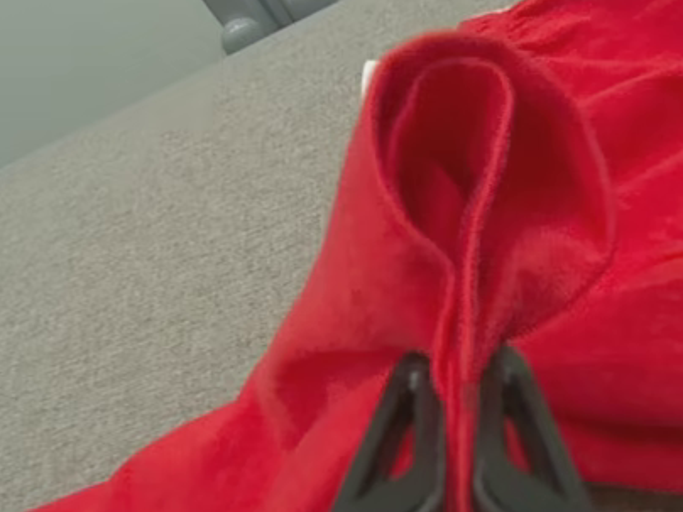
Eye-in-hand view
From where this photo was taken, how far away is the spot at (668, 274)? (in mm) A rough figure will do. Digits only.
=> 163
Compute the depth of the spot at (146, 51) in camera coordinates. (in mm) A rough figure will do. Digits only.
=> 696
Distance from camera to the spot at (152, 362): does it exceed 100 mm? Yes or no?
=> yes
